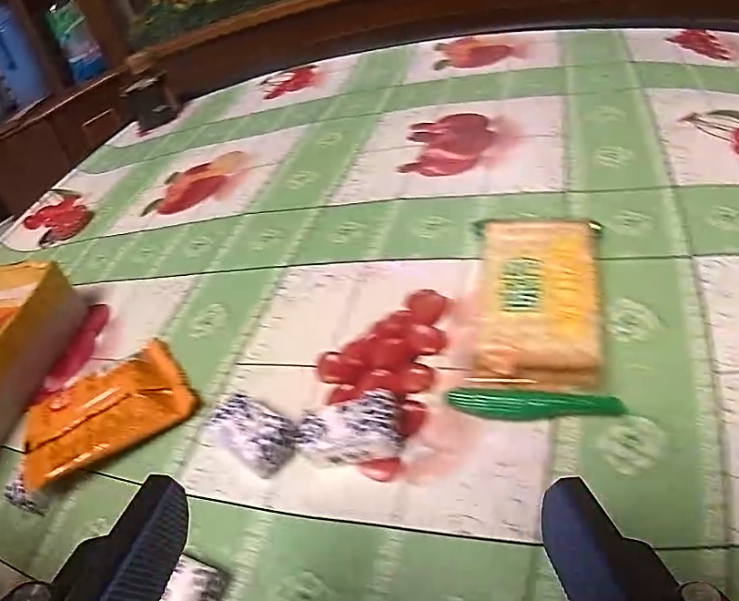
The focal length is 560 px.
Query: In this photo, does the spot at <161, 335> lie less than 230 mm from the point the shot was taken from? Reply YES or NO.
Result: NO
Query: What depth would a depth sensor at the camera report for the spot at <135, 283>, in mm? Roughly is fine.
Result: I'd estimate 336 mm.
Query: what depth is the spot at <314, 271> at
(in mm) Roughly is fine.
Result: It's about 287 mm away.
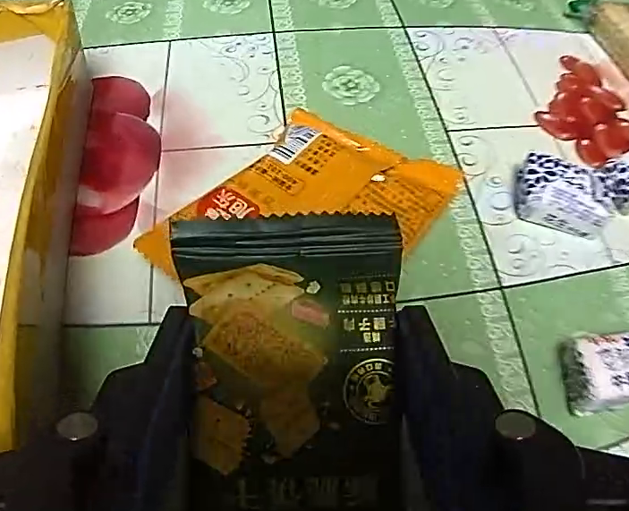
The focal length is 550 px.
Query: In this photo, does the spot at <352, 501> lie less than 40 mm from the point the shot was taken from? Reply YES or NO.
Result: NO
Query: What depth would a depth sensor at the camera report for the spot at <395, 46>, in mm? Roughly is fine.
Result: I'd estimate 230 mm.
Query: what depth is the spot at <187, 408> at
(in mm) Roughly is fine.
Result: It's about 103 mm away.
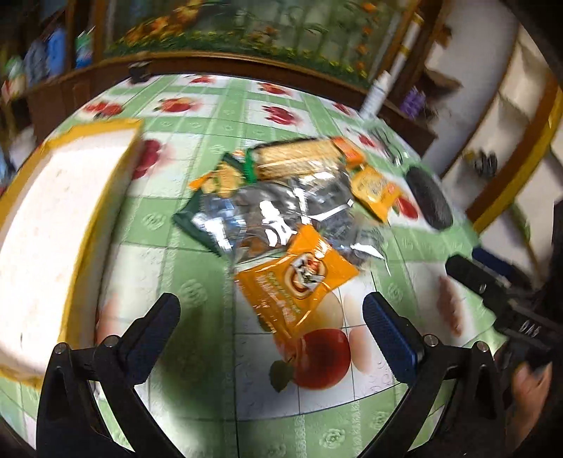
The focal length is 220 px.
Query: In this photo, does the spot at <173, 235> lie less than 400 mm from the point the shot was taken from? Reply YES or NO.
Result: YES
Query: What depth would a depth sensor at the camera report for the spot at <117, 316>, in mm? Roughly is fine.
Result: I'd estimate 125 mm.
Query: what depth is the spot at <127, 133> at
(in mm) Roughly is fine.
Result: It's about 213 mm away.
